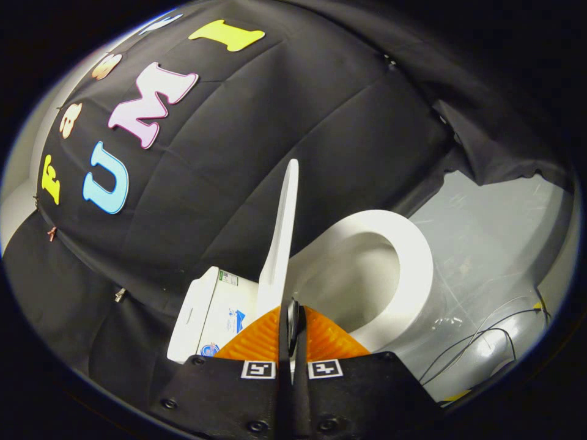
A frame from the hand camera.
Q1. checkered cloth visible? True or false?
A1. False

